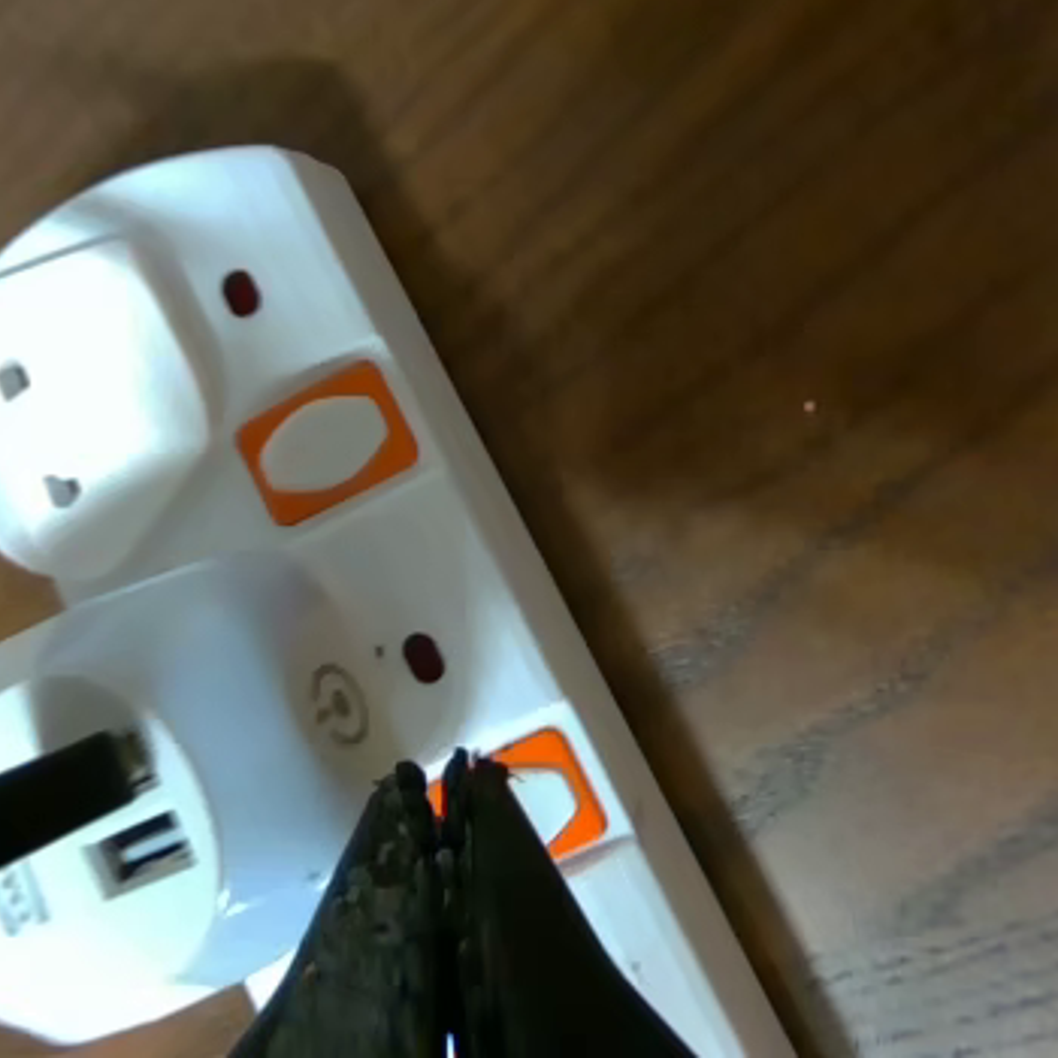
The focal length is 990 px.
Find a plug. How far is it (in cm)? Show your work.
Position in the image: (71, 406)
Edges: (12, 266), (138, 544)
Apparent size = √((138 − 12)² + (544 − 266)²) = 305 px
Actual size ≈ 4.6 cm
Distance = focal length × actual size / apparent size = 990 × 4.6 / 305 = 14.9 cm
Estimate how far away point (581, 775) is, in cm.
12.9
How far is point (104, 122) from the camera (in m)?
0.171
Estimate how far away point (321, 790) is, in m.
0.105
